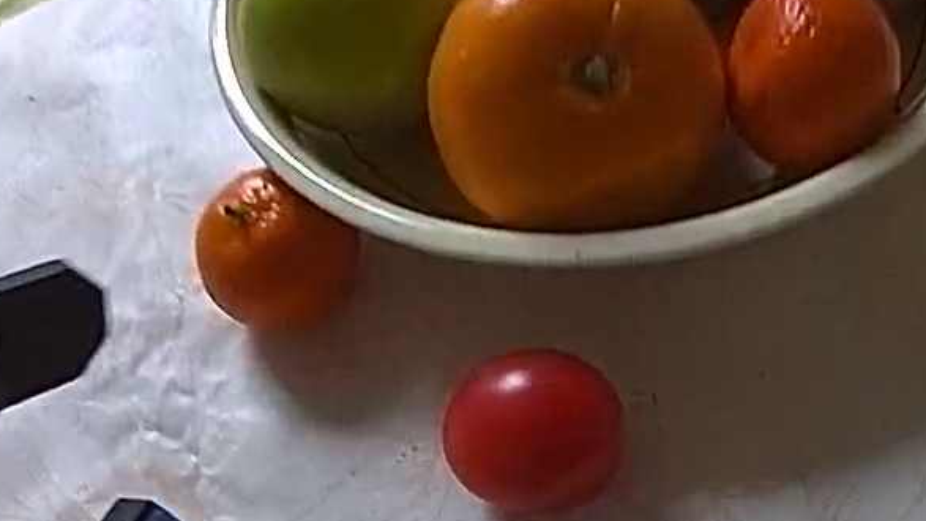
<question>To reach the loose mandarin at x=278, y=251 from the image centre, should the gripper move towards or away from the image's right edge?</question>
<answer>away from</answer>
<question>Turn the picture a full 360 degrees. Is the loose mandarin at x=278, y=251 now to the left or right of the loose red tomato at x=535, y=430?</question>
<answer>left</answer>
